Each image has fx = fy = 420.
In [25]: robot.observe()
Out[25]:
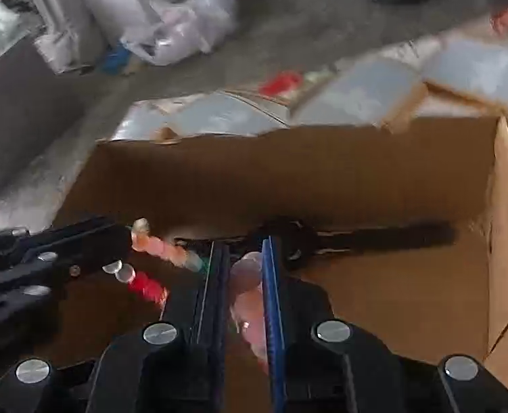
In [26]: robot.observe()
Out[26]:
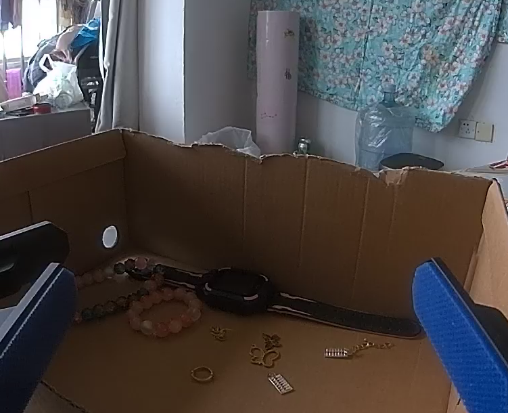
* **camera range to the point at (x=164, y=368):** 222 mm
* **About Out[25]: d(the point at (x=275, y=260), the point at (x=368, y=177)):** 215 mm
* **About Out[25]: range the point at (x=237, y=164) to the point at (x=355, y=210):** 111 mm
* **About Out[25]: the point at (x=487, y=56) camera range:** 427 mm
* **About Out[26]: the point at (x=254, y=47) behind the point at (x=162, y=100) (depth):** 496 mm
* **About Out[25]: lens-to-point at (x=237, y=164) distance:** 345 mm
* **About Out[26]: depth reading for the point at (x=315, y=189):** 268 mm
